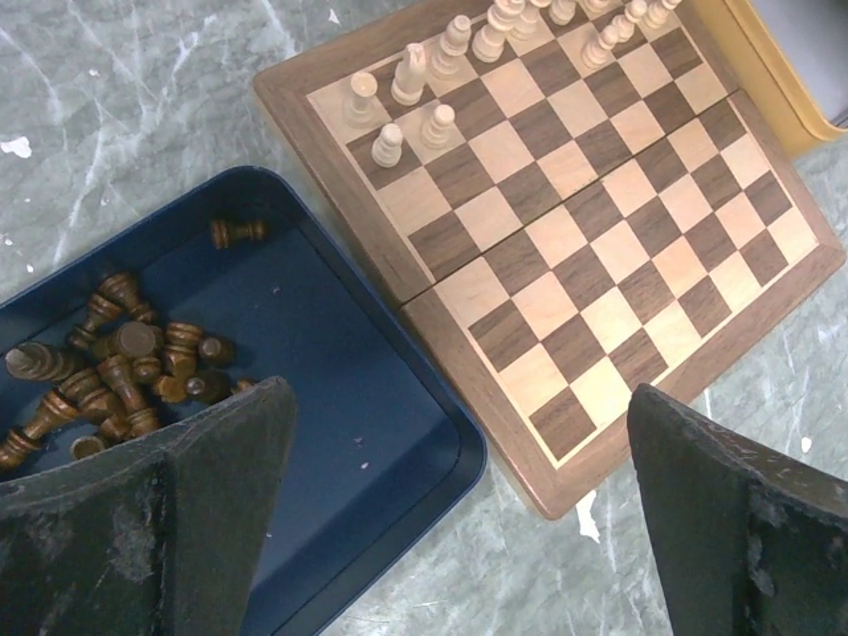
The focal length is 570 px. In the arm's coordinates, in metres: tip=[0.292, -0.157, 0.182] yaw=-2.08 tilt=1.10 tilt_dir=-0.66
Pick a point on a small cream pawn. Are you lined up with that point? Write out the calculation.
Small cream pawn: at (387, 145)
Spot straight below the gripper: (377, 408)
Gap right in the picture ≈ -0.006 m
Gap up in the picture ≈ 0.134 m
Picture right, in the arm's axes = (cos(yaw), sin(yaw)) = (cos(-2.08), sin(-2.08)) = (-0.487, -0.873)
Picture up, in the arm's axes = (-sin(yaw), cos(yaw)) = (0.873, -0.487)
Move = gap right × picture right + gap up × picture up = -0.006 × (-0.487, -0.873) + 0.134 × (0.873, -0.487) = (0.120, -0.060) m
New position = tip + move = (0.292, -0.157) + (0.120, -0.060) = (0.412, -0.217) m
Length of the move = √(0.120² + (-0.060)²) = 0.134 m
Lined up (within 0.02 m)? 0.134 ≥ 0.02, so no
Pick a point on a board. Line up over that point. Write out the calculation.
Board: at (590, 245)
Spot straight below the gripper: (377, 408)
Gap right in the picture ≈ 0.118 m
Gap up in the picture ≈ 0.098 m
Picture right, in the arm's axes = (cos(yaw), sin(yaw)) = (cos(-2.08), sin(-2.08)) = (-0.487, -0.873)
Picture up, in the arm's axes = (-sin(yaw), cos(yaw)) = (0.873, -0.487)
Move = gap right × picture right + gap up × picture up = 0.118 × (-0.487, -0.873) + 0.098 × (0.873, -0.487) = (0.028, -0.151) m
New position = tip + move = (0.292, -0.157) + (0.028, -0.151) = (0.320, -0.308) m
Length of the move = √(0.028² + (-0.151)²) = 0.154 m
Lined up before moving (within 0.02 m)? 0.154 ≥ 0.02, so no
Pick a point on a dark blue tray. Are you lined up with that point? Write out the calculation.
Dark blue tray: at (387, 447)
Spot straight below the gripper: (377, 408)
Gap right in the picture ≈ 0.006 m
Gap up in the picture ≈ -0.021 m
Picture right, in the arm's axes = (cos(yaw), sin(yaw)) = (cos(-2.08), sin(-2.08)) = (-0.487, -0.873)
Picture up, in the arm's axes = (-sin(yaw), cos(yaw)) = (0.873, -0.487)
Move = gap right × picture right + gap up × picture up = 0.006 × (-0.487, -0.873) + (-0.021) × (0.873, -0.487) = (-0.021, 0.005) m
New position = tip + move = (0.292, -0.157) + (-0.021, 0.005) = (0.271, -0.152) m
Length of the move = √((-0.021)² + 0.005²) = 0.022 m
Lined up (within 0.02 m)? 0.022 ≥ 0.02, so no
